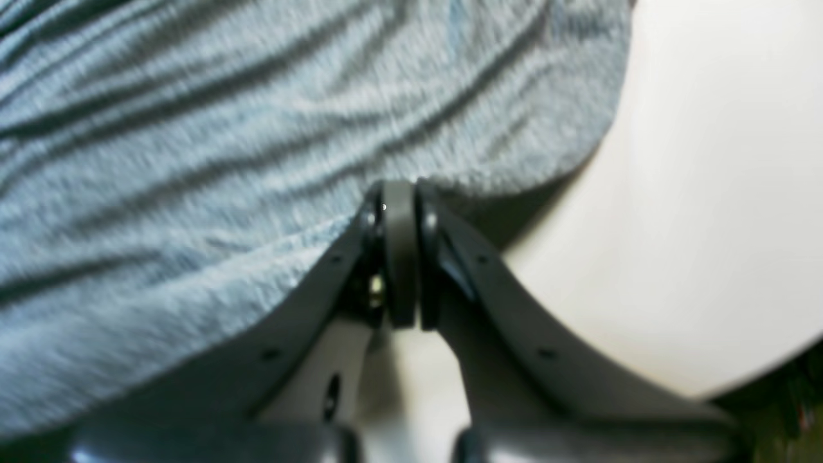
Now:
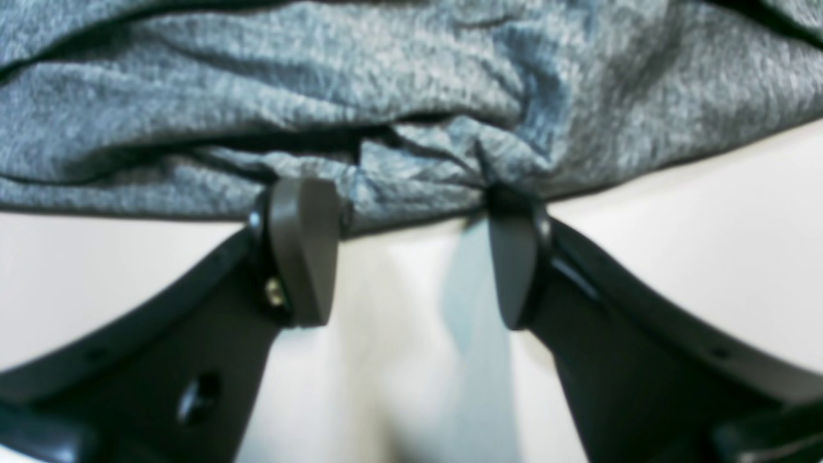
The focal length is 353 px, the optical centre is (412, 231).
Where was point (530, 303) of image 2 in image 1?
on the gripper
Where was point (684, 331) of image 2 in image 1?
on the gripper
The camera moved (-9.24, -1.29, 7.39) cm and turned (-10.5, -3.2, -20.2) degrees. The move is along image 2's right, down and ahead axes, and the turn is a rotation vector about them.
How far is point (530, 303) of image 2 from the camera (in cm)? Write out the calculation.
In image 1: it moves with the camera, so can't triangulate
Depth ≈ 8.4 cm
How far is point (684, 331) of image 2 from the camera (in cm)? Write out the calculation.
In image 1: it moves with the camera, so can't triangulate
Depth ≈ 5.5 cm
